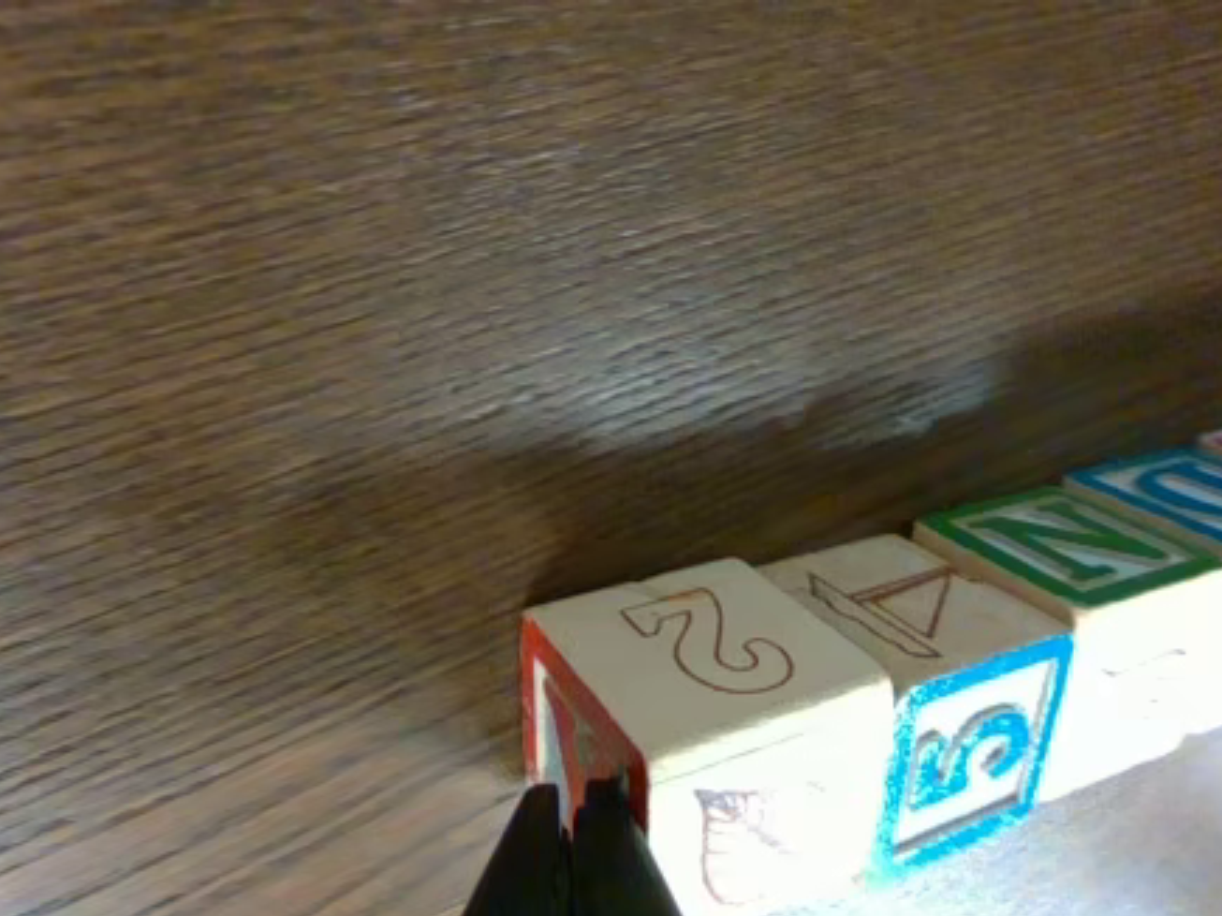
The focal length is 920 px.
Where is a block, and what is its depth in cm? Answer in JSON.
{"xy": [976, 656], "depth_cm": 10.6}
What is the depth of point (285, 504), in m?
0.09
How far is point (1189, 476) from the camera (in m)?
0.14
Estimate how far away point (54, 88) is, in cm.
7.0
